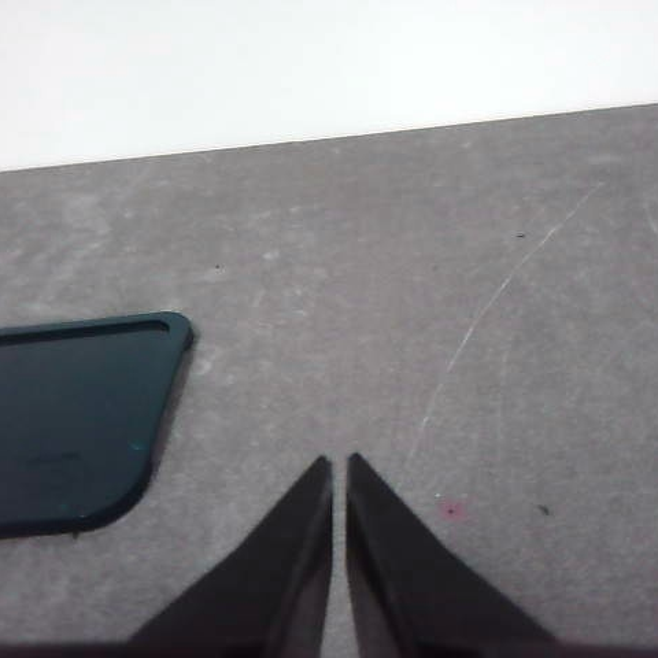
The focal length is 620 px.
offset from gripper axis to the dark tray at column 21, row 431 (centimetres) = 16.1 left, then 9.2 down
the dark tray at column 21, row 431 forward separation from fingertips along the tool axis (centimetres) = 17.3
